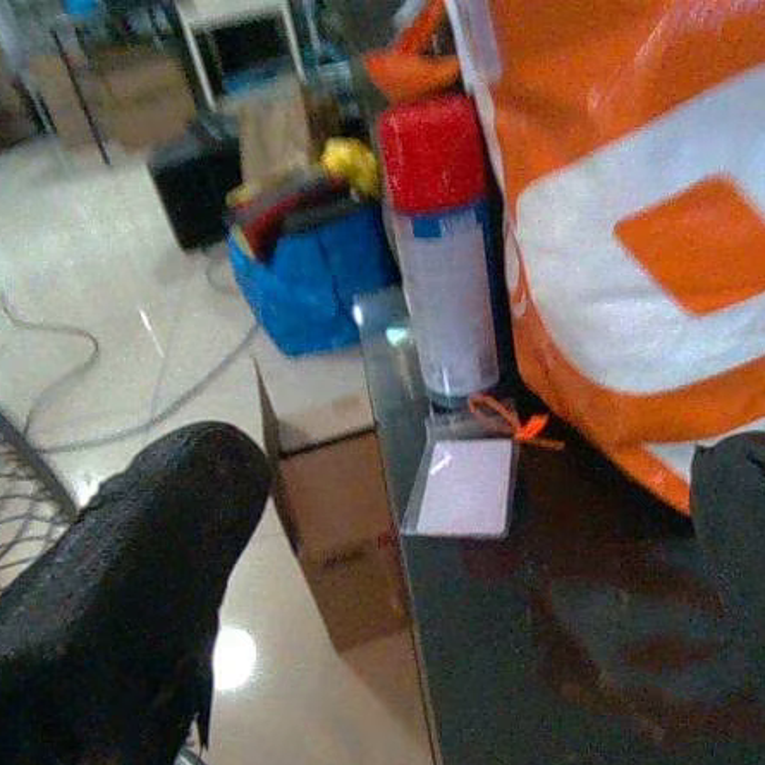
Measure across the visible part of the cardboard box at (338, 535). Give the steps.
Real size ≈ 33.6 cm
Opposite edges: (313, 411), (361, 641)
Size in pixels = sqrt((361 - 313)^2 + (641 - 411)^2) = 235 px
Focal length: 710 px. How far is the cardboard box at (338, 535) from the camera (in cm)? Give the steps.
Distance = focal length * real size / size in pixels = 710 * 33.6 / 235 = 101.5 cm
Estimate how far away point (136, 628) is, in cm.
6.7
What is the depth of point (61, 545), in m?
0.071
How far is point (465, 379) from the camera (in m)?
0.485
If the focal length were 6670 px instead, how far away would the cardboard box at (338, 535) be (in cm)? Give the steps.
Distance = focal length * real size / size in pixels = 6670 * 33.6 / 235 = 953.7 cm
